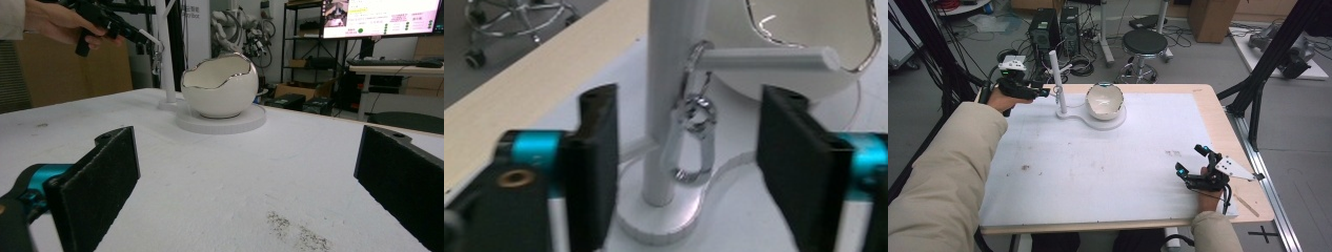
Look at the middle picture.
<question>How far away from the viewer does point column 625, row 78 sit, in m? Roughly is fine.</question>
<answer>~0.31 m</answer>
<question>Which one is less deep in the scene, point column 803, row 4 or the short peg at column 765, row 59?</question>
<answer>the short peg at column 765, row 59</answer>
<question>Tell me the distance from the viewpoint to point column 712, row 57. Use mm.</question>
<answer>~129 mm</answer>
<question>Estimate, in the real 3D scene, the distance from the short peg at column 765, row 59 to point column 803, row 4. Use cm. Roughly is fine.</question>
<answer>~23 cm</answer>
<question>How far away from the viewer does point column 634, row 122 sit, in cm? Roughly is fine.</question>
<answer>~28 cm</answer>
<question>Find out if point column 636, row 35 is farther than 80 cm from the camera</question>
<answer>no</answer>
